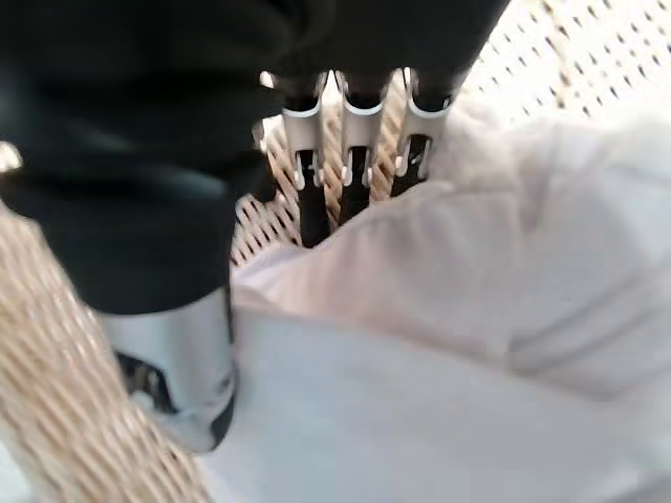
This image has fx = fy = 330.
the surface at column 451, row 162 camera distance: 16.9 cm
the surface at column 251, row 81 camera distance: 6.9 cm
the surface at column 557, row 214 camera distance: 14.6 cm
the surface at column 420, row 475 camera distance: 12.0 cm
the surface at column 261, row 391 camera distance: 11.0 cm
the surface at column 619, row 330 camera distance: 13.4 cm
